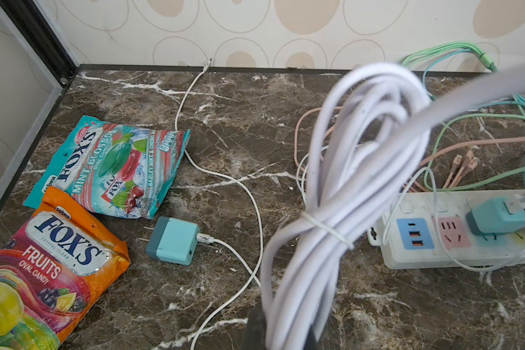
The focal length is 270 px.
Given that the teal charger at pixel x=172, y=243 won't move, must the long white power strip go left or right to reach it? left
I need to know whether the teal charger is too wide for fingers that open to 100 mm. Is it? no
